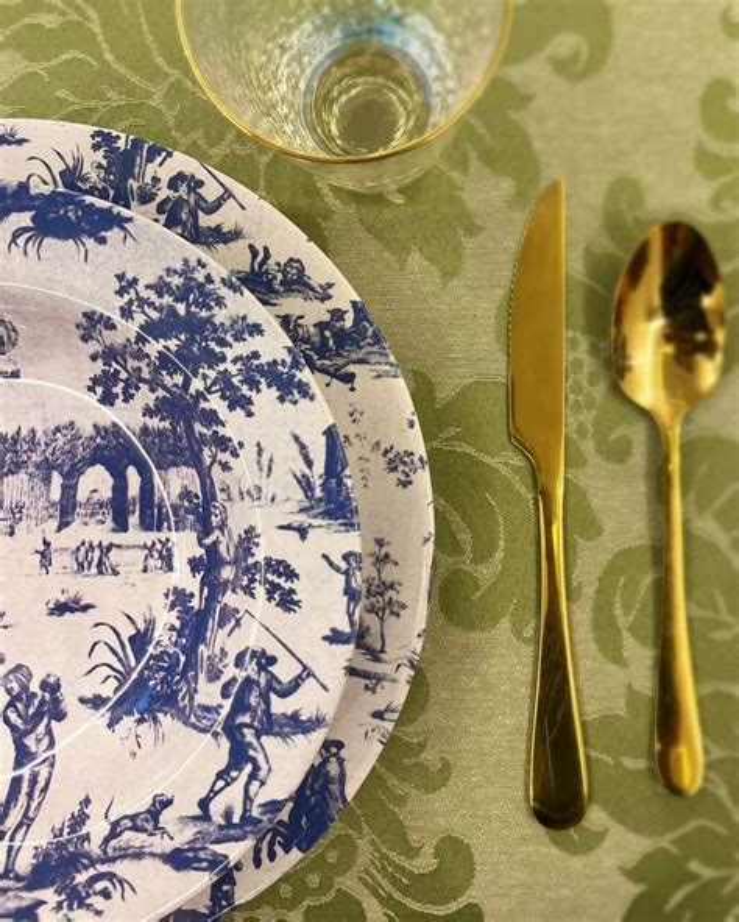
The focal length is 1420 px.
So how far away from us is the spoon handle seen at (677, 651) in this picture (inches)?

Approximately 19.0 inches

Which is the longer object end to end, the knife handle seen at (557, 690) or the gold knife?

The gold knife

